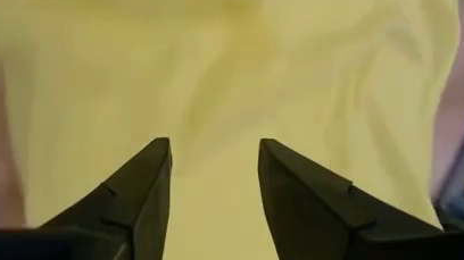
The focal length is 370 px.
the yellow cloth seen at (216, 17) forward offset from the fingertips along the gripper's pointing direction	0.109 m
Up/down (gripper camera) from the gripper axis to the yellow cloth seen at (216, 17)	Up
